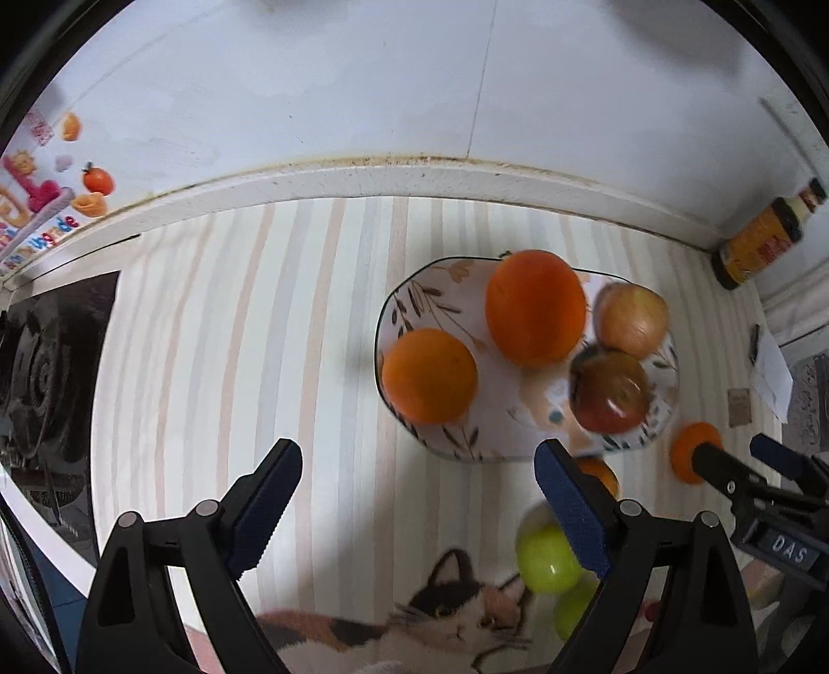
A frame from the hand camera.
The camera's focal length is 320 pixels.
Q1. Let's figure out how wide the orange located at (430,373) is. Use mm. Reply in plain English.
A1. The width of the orange located at (430,373) is 60 millimeters.

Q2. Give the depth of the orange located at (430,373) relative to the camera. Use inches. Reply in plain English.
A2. The estimated depth of the orange located at (430,373) from the camera is 7.4 inches.

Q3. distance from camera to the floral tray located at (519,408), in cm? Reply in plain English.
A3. In this image, the depth of the floral tray located at (519,408) is roughly 23.9 centimeters.

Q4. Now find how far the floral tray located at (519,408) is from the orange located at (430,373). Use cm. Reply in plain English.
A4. The segment joining the orange located at (430,373) and the floral tray located at (519,408) has a length of 9.5 centimeters.

